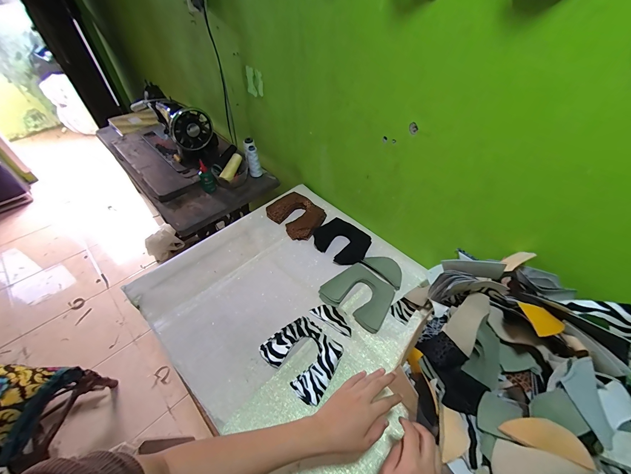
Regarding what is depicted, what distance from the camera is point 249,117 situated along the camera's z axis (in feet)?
3.314

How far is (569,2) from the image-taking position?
0.330 m

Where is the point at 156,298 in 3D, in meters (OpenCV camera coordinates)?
(-0.394, 0.152, 0.674)

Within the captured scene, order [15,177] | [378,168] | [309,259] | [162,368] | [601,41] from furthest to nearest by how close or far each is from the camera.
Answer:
[15,177]
[162,368]
[309,259]
[378,168]
[601,41]

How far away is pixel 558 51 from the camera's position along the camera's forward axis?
0.360 metres

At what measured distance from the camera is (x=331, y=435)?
365mm

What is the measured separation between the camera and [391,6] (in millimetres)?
469

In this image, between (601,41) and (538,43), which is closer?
(601,41)

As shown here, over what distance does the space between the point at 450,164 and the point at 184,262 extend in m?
0.686

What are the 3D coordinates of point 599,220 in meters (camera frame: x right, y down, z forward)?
(0.447, -0.026, 0.430)

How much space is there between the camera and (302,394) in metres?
0.531

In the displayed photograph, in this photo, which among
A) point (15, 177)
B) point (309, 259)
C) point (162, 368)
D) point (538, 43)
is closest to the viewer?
point (538, 43)

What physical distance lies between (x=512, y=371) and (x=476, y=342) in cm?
6.5

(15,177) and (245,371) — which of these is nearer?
(245,371)

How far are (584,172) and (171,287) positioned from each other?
857mm

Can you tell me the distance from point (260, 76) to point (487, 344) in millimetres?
901

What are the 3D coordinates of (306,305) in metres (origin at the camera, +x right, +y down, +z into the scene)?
(-0.021, 0.166, 0.657)

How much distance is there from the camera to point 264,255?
0.773m

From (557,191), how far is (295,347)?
1.848ft

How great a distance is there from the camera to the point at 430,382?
45.8cm

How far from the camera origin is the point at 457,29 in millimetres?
421

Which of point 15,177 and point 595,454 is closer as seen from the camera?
point 595,454

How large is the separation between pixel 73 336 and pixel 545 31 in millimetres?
1923
